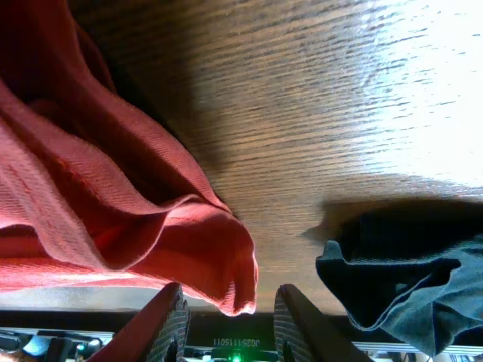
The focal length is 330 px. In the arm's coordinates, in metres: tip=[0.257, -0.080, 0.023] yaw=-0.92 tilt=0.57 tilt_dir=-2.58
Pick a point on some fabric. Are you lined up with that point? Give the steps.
Fabric: at (64, 199)
Going straight down, the gripper lands at: (234, 198)
Error right in the picture ≈ -0.031 m
Error up in the picture ≈ 0.045 m
Picture right, in the arm's axes = (cos(yaw), sin(yaw)) = (cos(-0.92), sin(-0.92)) = (0.606, -0.796)
Picture up, in the arm's axes = (-sin(yaw), cos(yaw)) = (0.796, 0.606)
Move = error right · picture right + error up · picture up = -0.031 · (0.606, -0.796) + 0.045 · (0.796, 0.606) = (0.017, 0.052) m
Target = tip + move = (0.257, -0.080) + (0.017, 0.052) = (0.274, -0.028) m
Length of the move = √(0.017² + 0.052²) = 0.055 m
Lined up (within 0.02 m)? 0.055 ≥ 0.02, so no
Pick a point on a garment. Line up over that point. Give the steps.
Garment: at (436, 270)
Going straight down, the gripper lands at: (234, 198)
Error right in the picture ≈ 0.088 m
Error up in the picture ≈ -0.039 m
Picture right, in the arm's axes = (cos(yaw), sin(yaw)) = (cos(-0.92), sin(-0.92)) = (0.606, -0.796)
Picture up, in the arm's axes = (-sin(yaw), cos(yaw)) = (0.796, 0.606)
Move = error right · picture right + error up · picture up = 0.088 · (0.606, -0.796) + (-0.039) · (0.796, 0.606) = (0.022, -0.094) m
Target = tip + move = (0.257, -0.080) + (0.022, -0.094) = (0.279, -0.174) m
Length of the move = √(0.022² + (-0.094)²) = 0.097 m
Lined up to begin with (within 0.02 m)? 0.097 ≥ 0.02, so no
